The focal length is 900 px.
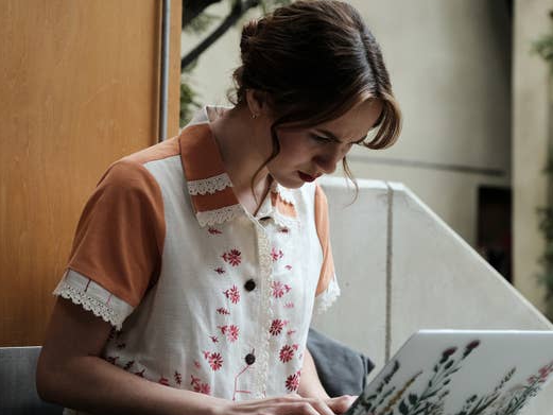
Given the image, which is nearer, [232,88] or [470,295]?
[232,88]

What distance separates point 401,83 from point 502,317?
4.59 metres

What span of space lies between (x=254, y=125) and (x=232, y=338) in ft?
1.24

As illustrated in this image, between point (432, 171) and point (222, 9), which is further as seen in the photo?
point (432, 171)

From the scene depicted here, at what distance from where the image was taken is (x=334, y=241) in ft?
8.75

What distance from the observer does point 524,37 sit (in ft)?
23.4

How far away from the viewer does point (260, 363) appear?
163 cm

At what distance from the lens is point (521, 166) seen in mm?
7024

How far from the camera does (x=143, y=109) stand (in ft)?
6.65

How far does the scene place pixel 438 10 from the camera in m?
7.54

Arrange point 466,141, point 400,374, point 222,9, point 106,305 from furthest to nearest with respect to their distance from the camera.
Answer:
point 466,141 → point 222,9 → point 106,305 → point 400,374

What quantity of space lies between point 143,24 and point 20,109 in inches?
14.2

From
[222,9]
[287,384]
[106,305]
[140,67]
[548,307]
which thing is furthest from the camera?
[548,307]

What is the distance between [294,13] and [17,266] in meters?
0.77

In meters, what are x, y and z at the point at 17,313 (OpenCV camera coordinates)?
(-0.52, 0.21, 1.82)

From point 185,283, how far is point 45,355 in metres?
0.25

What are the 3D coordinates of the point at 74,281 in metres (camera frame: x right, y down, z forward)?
(-0.32, 0.12, 1.41)

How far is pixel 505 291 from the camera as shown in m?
2.84

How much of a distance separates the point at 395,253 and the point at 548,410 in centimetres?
72

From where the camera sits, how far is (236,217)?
1609mm

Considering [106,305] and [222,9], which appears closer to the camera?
[106,305]

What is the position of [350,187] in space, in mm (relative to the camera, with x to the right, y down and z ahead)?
(223, -61, 2695)

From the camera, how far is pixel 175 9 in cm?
208
